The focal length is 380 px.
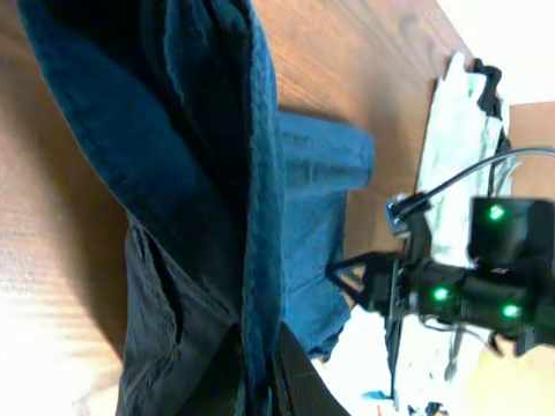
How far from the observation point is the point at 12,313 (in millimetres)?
230

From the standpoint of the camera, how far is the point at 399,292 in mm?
379

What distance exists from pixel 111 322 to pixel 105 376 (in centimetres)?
4.2

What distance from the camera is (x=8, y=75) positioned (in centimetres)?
21.7

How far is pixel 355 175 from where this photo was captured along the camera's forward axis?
48.1 cm

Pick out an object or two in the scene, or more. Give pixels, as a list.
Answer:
- blue cloth (200, 139)

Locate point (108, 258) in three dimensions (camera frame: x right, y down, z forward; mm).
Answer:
(-126, 37, 272)

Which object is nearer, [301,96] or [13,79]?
[13,79]

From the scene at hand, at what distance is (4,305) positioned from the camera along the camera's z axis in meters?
0.227

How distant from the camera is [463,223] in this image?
0.714 m

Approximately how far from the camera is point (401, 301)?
380mm

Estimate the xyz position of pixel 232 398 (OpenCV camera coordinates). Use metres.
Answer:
(-0.007, 0.032, 0.062)

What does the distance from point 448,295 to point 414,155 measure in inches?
12.20

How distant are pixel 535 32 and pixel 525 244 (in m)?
0.521

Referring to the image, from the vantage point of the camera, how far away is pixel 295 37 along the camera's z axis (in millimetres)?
389

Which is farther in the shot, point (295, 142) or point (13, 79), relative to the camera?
point (295, 142)

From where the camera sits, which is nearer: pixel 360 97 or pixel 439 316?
pixel 439 316

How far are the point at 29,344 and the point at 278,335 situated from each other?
0.235 m
